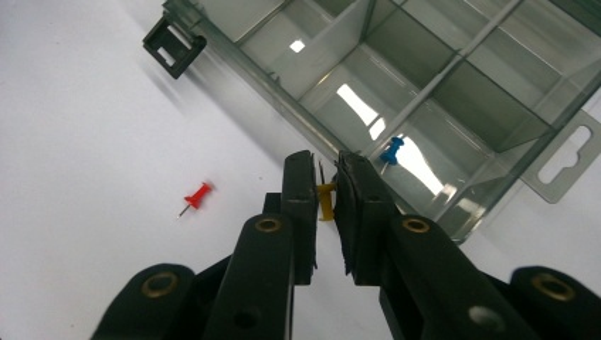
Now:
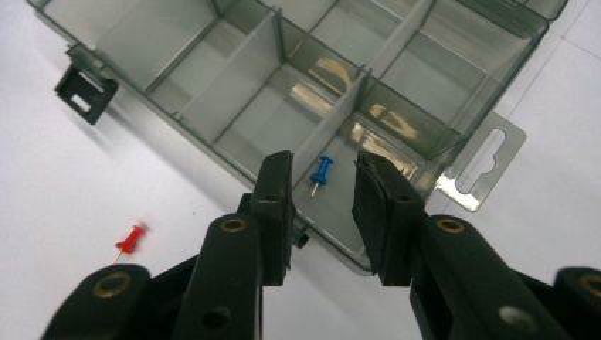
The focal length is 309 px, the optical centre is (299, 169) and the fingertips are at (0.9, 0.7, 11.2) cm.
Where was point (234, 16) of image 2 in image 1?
out of view
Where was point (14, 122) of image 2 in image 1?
[92, 71]
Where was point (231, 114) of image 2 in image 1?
[308, 86]
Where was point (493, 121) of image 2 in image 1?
[582, 118]
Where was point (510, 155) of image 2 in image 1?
[595, 152]
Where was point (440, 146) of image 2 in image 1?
[512, 139]
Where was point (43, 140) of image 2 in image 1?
[118, 91]
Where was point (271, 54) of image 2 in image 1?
[356, 31]
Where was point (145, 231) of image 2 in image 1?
[211, 189]
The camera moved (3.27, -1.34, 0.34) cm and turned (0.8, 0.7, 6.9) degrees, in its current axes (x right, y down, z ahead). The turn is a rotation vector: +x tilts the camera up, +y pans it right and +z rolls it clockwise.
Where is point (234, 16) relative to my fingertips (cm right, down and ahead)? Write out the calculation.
In image 1: out of view, so can't triangulate
Depth: about 17.0 cm
Right of the camera = (x - centre x) * depth / focal length = (234 - 299) * 17.0 / 309 = -3.6 cm
Down from the camera = (y - centre y) * depth / focal length = (16 - 169) * 17.0 / 309 = -8.4 cm
From the fingertips = (right, down, depth) - fingertips = (-3.6, -8.4, 17.0) - (0.9, 0.7, 11.2) = (-4.5, -9.1, 5.8) cm
Would closing now pinch that exact spot? no
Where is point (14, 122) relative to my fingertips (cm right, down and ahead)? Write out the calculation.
In image 1: (92, 71)
Lens distortion: small
With the camera's turn undone = (92, 71) rotated by (-0.8, -0.7, -6.9) degrees = (77, 101)
Parallax in x = 77 - 14 = 63 px
Pixels from centre = 77 - 299 = -222 px
Depth = (focal length * move right - pixels from centre * move ahead) / parallax = (309 * 3.27 - (-222) * 0.34) / 63 = (1010.43 - (-75.48)) / 63 = 1085.91 / 63 = 17.2 cm
Right of the camera: about -16.0 cm
Down from the camera: about -2.7 cm
From the fingertips = (right, down, depth) - fingertips = (-16.0, -2.7, 17.2) - (0.9, 0.7, 11.2) = (-16.9, -3.4, 6.0) cm
Would closing now pinch that exact spot? no
